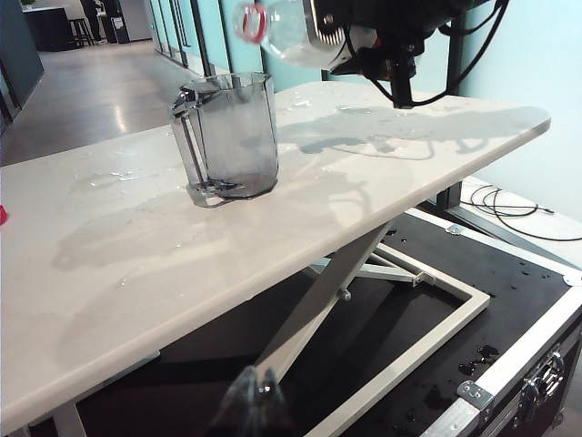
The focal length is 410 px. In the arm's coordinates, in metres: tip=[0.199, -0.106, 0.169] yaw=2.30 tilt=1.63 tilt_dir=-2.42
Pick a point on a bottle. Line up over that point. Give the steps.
Bottle: pixel (283, 27)
Spot straight below the gripper: below the image
Gap right in the image ≈ 0.003 m
Gap up in the image ≈ 0.339 m
Image right, in the arm's axes = (cos(yaw), sin(yaw)) = (cos(2.30), sin(2.30)) = (-0.666, 0.746)
Image up, in the arm's axes = (-sin(yaw), cos(yaw)) = (-0.746, -0.666)
Move = gap right × image right + gap up × image up = 0.003 × (-0.666, 0.746) + 0.339 × (-0.746, -0.666) = (-0.255, -0.224) m
Goal = tip + move = (0.199, -0.106) + (-0.255, -0.224) = (-0.056, -0.330) m
Length of the move = √((-0.255)² + (-0.224)²) = 0.339 m
Lined up already (within 0.02 m)? 0.339 ≥ 0.02, so no
